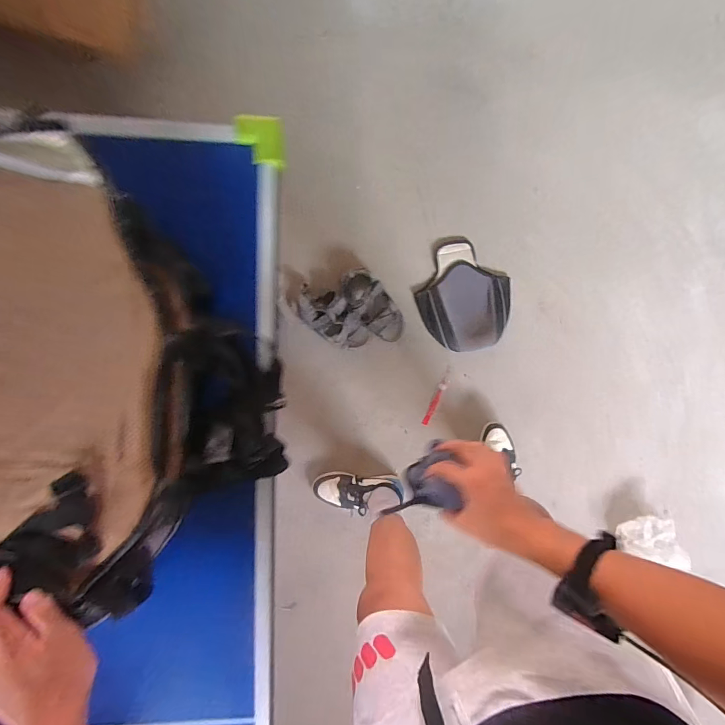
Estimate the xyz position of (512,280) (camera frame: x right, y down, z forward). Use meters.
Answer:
(0.477, -0.260, 1.201)

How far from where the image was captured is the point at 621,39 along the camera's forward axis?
3.997 ft

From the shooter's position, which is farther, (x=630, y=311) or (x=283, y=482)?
(x=630, y=311)

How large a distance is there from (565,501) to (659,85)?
4.667ft

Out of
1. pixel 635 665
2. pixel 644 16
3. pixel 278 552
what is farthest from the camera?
pixel 644 16

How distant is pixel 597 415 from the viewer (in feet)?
4.008

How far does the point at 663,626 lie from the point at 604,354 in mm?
1046

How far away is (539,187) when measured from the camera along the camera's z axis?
1245 mm

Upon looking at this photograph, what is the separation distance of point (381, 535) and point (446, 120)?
4.023ft

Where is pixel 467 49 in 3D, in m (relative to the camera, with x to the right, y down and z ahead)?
(0.316, -0.939, 1.131)

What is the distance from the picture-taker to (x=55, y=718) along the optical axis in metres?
0.355

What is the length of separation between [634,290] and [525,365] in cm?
43.6

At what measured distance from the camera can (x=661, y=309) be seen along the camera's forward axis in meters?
1.219

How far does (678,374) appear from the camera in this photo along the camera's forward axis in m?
1.229

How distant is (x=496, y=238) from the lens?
1.249 m

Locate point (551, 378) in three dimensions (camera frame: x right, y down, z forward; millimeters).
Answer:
(612, 50, 1221)

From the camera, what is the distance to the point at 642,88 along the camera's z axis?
1.255m

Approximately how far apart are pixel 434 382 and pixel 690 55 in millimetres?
1375

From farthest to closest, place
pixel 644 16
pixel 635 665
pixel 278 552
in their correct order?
pixel 644 16 → pixel 278 552 → pixel 635 665

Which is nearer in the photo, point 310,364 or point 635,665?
point 635,665

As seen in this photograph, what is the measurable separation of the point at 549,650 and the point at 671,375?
3.683 feet

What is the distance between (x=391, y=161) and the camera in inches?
47.25

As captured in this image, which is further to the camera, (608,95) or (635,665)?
(608,95)
